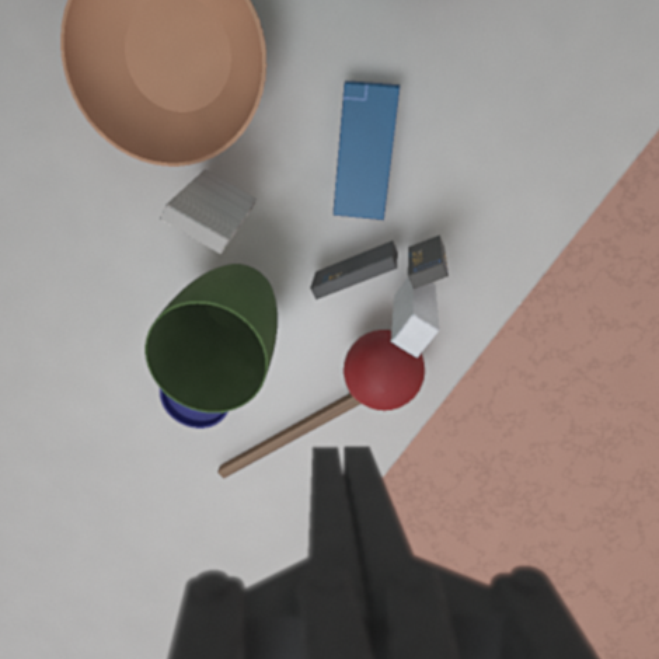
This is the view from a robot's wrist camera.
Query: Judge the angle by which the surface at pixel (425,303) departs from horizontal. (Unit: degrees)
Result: 90 degrees
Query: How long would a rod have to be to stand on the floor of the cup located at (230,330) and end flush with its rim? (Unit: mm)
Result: 92 mm
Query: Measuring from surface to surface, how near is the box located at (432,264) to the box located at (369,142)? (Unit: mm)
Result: 27 mm
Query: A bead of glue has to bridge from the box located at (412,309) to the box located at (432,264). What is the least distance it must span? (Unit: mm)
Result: 8 mm
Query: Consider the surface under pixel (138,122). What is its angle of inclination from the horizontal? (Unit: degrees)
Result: 42 degrees
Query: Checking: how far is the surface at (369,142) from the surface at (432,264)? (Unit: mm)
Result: 86 mm
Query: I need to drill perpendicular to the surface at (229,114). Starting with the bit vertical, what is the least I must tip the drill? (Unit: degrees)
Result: 42 degrees
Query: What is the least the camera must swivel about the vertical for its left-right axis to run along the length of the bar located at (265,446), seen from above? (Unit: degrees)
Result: 36 degrees
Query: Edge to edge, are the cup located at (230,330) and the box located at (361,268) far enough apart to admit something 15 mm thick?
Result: yes
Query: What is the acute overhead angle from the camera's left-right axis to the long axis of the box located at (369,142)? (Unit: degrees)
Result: 85 degrees
